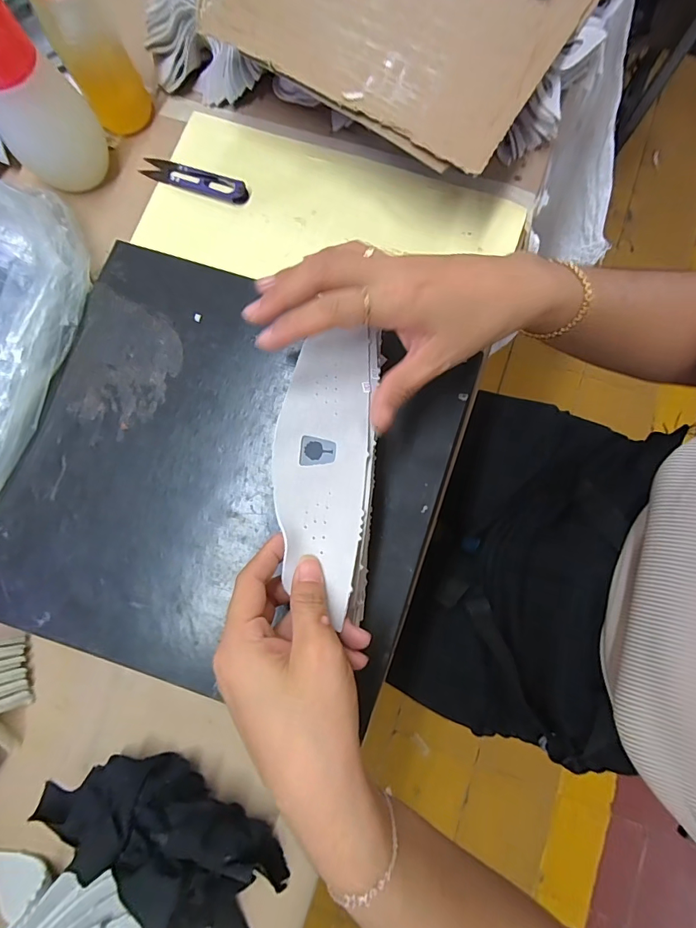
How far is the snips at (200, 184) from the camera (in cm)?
36.9
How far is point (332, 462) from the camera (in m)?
0.253
